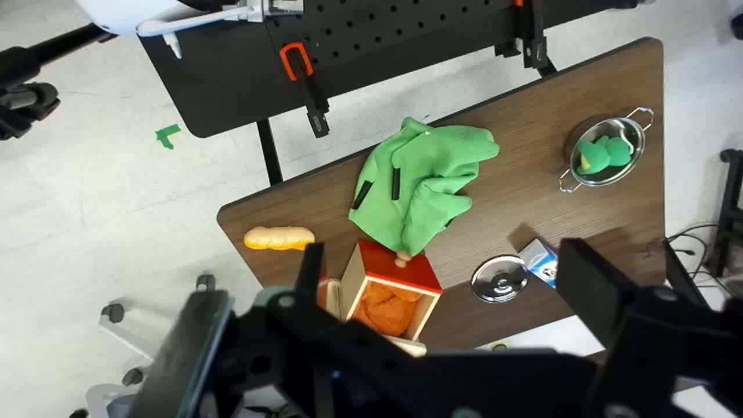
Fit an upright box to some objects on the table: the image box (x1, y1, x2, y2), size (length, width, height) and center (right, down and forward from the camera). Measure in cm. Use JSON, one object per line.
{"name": "metal pot", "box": [559, 107, 654, 193], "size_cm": [12.6, 10.0, 2.2], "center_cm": [31.9, -8.0, 59.0]}
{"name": "green cloth", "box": [349, 117, 499, 255], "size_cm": [21.7, 14.0, 5.2], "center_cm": [6.3, -3.3, 57.5]}
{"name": "red wooden box", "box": [319, 241, 443, 355], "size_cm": [15.6, 13.1, 9.5], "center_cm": [1.2, 12.5, 64.2]}
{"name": "yellow bread toy", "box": [244, 226, 315, 250], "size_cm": [9.6, 2.5, 2.5], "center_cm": [-13.2, 4.0, 61.6]}
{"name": "blue white box", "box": [518, 239, 557, 289], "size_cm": [5.8, 4.6, 4.8], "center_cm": [27.0, 7.8, 66.7]}

